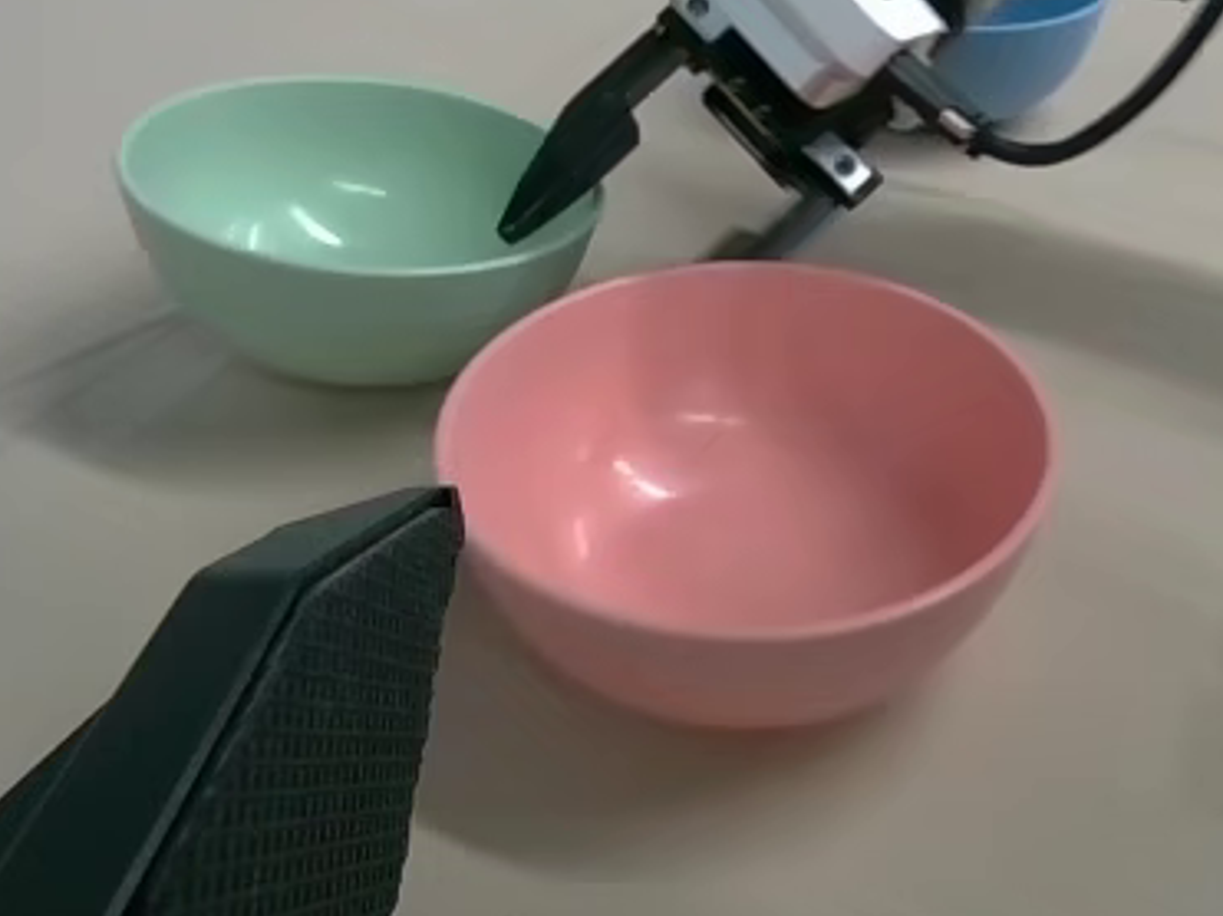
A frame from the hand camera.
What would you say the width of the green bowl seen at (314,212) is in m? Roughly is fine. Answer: 0.11
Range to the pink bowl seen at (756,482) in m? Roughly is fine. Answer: 0.33
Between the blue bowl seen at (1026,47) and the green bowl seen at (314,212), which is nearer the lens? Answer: green bowl
